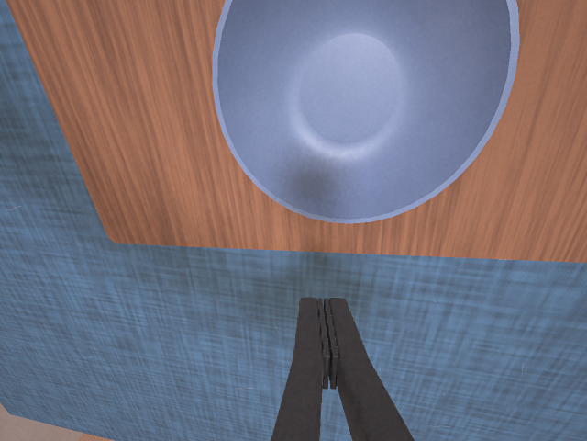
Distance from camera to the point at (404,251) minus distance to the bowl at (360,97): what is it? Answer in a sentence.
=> It's 1.8 inches deeper.
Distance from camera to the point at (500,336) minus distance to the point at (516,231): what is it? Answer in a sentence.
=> It's 1.7 inches deeper.
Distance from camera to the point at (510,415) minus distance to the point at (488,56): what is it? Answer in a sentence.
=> It's 5.7 inches deeper.
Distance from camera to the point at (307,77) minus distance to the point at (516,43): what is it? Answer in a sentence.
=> It's 2.0 inches deeper.
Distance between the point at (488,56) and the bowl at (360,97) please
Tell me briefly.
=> Estimated: 2.5 inches.
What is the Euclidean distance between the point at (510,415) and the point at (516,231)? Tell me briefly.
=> Close to 8.4 inches.
